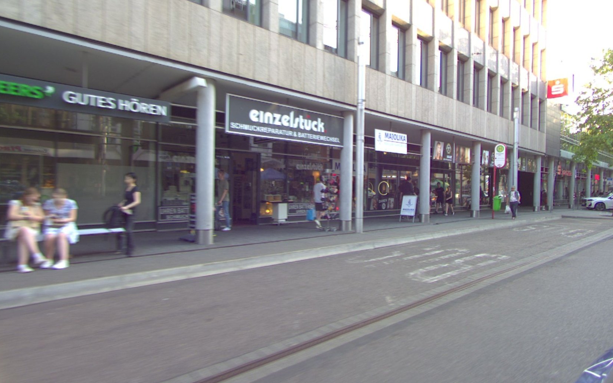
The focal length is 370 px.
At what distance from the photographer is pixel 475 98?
61.5 ft

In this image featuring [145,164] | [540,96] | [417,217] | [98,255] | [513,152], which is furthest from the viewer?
[540,96]

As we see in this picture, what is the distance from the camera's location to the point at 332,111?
1253 cm

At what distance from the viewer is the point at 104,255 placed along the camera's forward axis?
23.1 feet

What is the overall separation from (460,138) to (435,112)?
189 inches

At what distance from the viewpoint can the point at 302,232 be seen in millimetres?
11272

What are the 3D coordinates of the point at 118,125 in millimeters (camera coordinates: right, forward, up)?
(-6352, 12335, 2148)

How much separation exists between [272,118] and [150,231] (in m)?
4.84

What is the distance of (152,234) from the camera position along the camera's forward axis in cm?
1018

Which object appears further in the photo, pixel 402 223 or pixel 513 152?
pixel 513 152

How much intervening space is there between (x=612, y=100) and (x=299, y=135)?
24205mm

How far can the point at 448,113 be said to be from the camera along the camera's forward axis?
52.5 feet

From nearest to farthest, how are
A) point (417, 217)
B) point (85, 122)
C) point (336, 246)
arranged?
point (336, 246) → point (85, 122) → point (417, 217)

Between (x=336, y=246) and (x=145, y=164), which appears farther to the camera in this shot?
(x=145, y=164)

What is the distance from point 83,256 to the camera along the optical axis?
274 inches

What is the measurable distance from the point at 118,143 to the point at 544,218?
64.6ft

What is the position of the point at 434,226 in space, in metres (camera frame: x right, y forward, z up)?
(4.51, 13.13, -1.20)

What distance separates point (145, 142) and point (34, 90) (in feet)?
15.6

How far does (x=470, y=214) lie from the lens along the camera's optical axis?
64.1ft

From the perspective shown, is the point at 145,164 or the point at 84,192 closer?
the point at 84,192

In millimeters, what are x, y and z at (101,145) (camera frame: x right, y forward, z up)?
(-6740, 11999, 1465)

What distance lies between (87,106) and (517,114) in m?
21.5

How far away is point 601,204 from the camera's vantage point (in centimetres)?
3110
